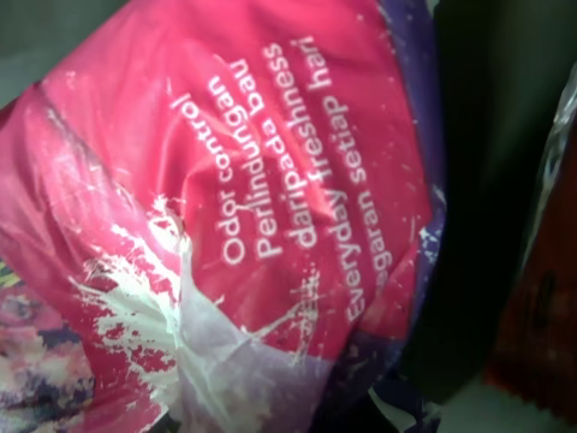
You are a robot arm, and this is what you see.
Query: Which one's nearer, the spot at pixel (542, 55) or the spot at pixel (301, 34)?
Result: spot at pixel (301, 34)
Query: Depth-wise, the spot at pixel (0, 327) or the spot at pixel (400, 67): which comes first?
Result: spot at pixel (400, 67)
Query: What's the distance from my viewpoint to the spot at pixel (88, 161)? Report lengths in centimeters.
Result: 6.2
